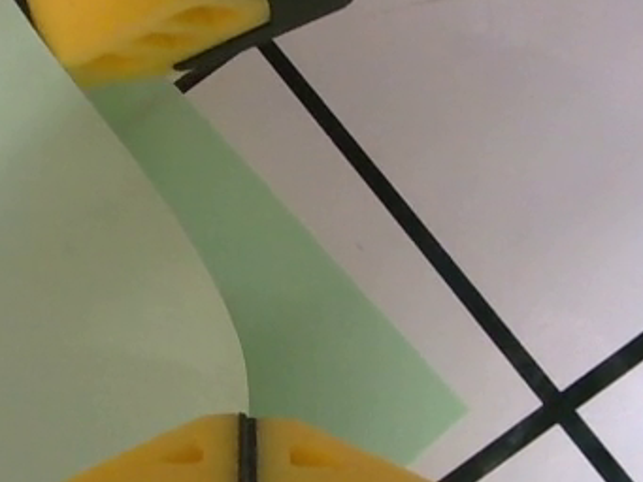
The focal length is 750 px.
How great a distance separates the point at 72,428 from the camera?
154 millimetres

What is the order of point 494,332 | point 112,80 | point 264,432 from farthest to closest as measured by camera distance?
point 494,332, point 112,80, point 264,432

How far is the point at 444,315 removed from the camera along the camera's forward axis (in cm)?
15.1

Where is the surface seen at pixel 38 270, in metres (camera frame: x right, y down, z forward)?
(-0.063, 0.007, 0.161)

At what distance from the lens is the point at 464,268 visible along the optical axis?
0.152 meters

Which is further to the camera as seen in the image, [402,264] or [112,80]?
[402,264]

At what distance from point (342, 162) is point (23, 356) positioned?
8.1 cm

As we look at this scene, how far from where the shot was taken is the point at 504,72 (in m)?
0.159

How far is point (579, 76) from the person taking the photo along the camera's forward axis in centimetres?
15.7

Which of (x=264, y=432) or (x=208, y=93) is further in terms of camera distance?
(x=208, y=93)

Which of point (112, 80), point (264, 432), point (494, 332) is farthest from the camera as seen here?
point (494, 332)

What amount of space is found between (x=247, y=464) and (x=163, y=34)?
6.4 cm

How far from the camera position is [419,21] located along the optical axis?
0.163 meters

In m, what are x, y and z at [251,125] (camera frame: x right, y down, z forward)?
(-0.015, -0.026, 0.163)

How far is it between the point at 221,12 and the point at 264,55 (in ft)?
0.216

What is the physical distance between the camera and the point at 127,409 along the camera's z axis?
0.154 metres

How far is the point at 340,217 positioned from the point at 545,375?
4.9cm

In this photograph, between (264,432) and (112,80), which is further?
(112,80)

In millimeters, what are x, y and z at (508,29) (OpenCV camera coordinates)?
(39, -45, 161)

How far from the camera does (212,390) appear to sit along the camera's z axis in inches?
6.02

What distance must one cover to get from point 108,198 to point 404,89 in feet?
0.227

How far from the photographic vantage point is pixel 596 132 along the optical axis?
155 millimetres

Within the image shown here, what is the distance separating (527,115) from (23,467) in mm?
127
